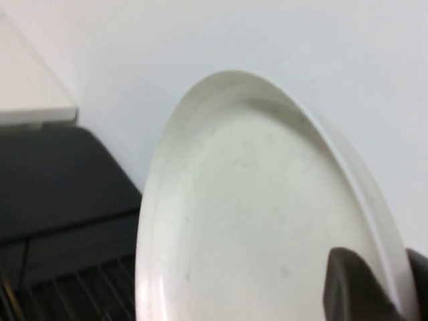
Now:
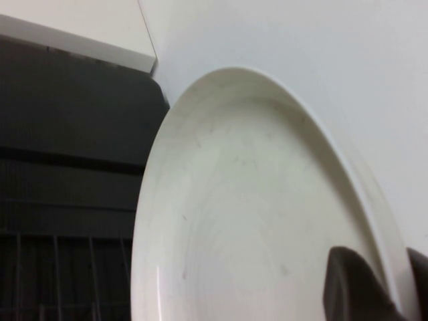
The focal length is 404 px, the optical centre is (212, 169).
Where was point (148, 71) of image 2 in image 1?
[73, 118]
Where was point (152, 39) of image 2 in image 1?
[68, 90]
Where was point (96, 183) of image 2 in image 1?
[82, 229]
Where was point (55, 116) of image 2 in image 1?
[30, 189]
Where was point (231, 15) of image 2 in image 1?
[136, 71]
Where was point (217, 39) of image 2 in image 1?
[130, 90]
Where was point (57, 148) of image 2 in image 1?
[44, 213]
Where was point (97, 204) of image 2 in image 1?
[90, 244]
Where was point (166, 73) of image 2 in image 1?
[91, 117]
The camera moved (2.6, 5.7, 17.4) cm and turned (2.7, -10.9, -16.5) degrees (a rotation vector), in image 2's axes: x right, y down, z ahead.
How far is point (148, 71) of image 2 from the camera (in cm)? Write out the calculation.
Match in image 1: (73, 118)
Lens distortion: small
Corrected for the turn = (73, 118) rotated by (-2.7, 10.9, 16.5) degrees = (170, 114)
Disparity in y = 114 - 71 = 43 px
Pixels from centre = 114 - 169 = -55 px
Depth = (focal length · move down - pixels from centre · move ahead) / disparity = (404 · 5.7 - (-55) · 17.4) / 43 = (2302.8 - (-957)) / 43 = 3259.8 / 43 = 75.8 cm
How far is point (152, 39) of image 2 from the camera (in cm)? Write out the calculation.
Match in image 1: (68, 90)
Lens distortion: small
Corrected for the turn = (68, 90) rotated by (-2.7, 10.9, 16.5) degrees = (174, 87)
Disparity in y = 87 - 39 = 48 px
Pixels from centre = 87 - 169 = -82 px
Depth = (focal length · move down - pixels from centre · move ahead) / disparity = (404 · 5.7 - (-82) · 17.4) / 48 = (2302.8 - (-1426.8)) / 48 = 3729.6 / 48 = 77.7 cm
